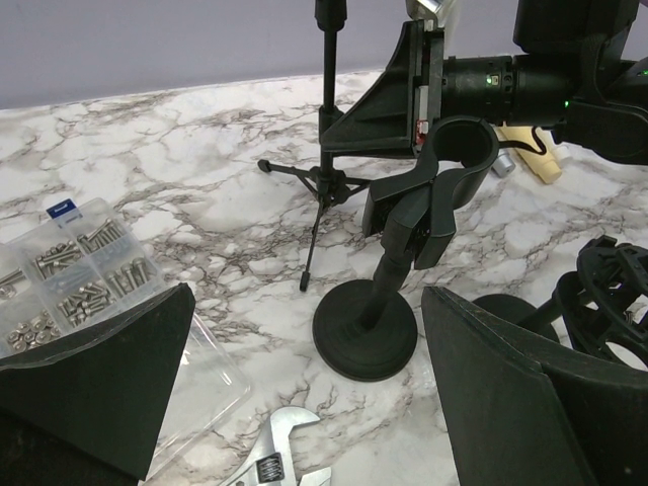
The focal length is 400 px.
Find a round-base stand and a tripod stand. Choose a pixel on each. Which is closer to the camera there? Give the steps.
Round-base stand: pixel (362, 354), depth: about 39.0 cm
Tripod stand: pixel (331, 191), depth: about 44.9 cm
Comparison: 39.0 < 44.9
Answer: round-base stand
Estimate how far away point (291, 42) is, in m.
0.612
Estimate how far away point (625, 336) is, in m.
0.205
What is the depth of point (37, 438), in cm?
7.1
